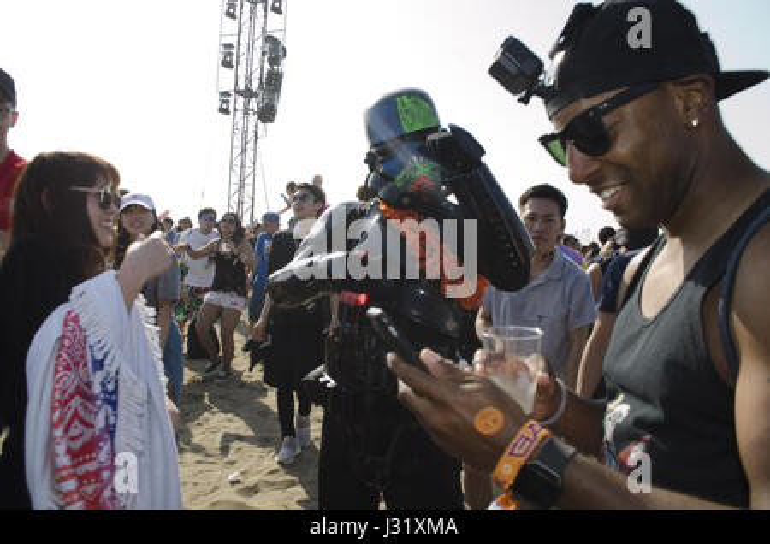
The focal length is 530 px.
Work out how far the man's sunglasses at (591, 127) is from the camera's viewpoint. [centimeters] A rough figure will do. Write numbers in words.
Fifty-two centimetres.
does the smartphone sit closer to the lens than the spot at pixel (741, 266) does
(Y/N)
N.
How far from the camera would you say the spot at pixel (692, 402) is? [centimeters] A rough figure will do. Write numbers in words.
Forty-six centimetres.
